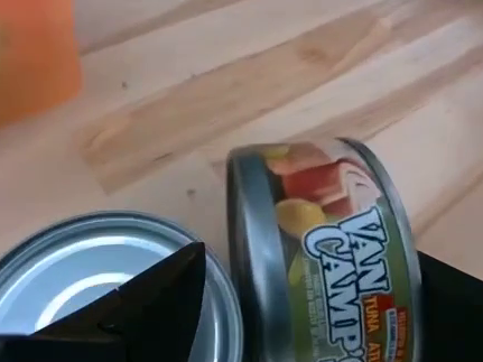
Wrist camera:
> Hey, is the tuna can seen at (330, 263) within 2 inches of your fingertips right now? True or false?
true
